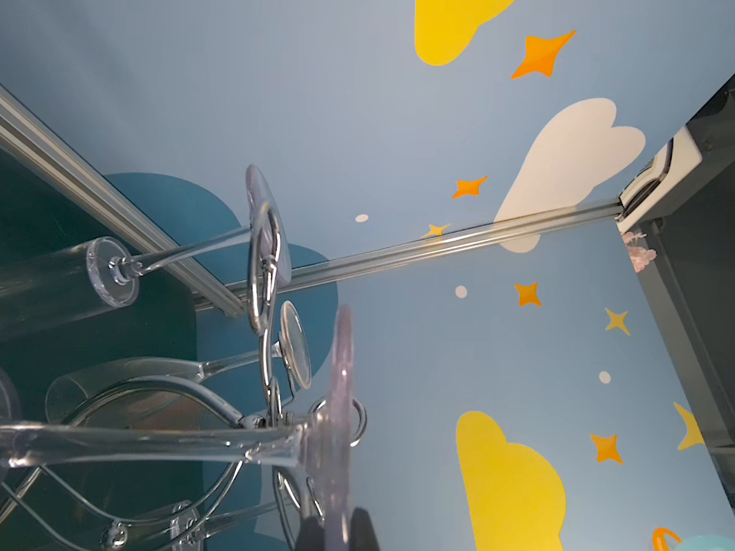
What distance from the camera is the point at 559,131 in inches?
25.84

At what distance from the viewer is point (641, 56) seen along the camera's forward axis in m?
0.551

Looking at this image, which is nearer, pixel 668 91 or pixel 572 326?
pixel 668 91

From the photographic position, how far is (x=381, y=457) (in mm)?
800

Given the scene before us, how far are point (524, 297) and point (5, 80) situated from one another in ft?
2.889

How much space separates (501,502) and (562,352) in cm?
29.9

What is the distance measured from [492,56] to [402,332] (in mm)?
523

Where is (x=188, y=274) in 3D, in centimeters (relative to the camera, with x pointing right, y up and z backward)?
(-33.1, -0.1, -71.4)

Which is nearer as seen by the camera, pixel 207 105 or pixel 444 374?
pixel 207 105

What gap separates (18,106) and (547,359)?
0.900 meters

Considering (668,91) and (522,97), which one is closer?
(522,97)

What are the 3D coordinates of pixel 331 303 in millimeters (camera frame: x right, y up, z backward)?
(-85, -65, -908)

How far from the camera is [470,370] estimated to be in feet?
2.771

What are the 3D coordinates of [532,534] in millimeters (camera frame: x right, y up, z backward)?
(299, -444, -746)

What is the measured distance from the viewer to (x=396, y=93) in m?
0.511

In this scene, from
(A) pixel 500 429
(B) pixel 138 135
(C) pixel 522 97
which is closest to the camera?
(B) pixel 138 135

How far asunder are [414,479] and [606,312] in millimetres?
501

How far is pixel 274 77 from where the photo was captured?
449 millimetres

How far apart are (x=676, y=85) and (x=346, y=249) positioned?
0.575 metres

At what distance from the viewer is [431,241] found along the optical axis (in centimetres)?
90.8

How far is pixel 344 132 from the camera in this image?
55.3 cm

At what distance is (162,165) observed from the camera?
530 millimetres

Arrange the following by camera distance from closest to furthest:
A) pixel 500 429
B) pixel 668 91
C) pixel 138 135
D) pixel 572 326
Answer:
pixel 138 135 → pixel 668 91 → pixel 500 429 → pixel 572 326
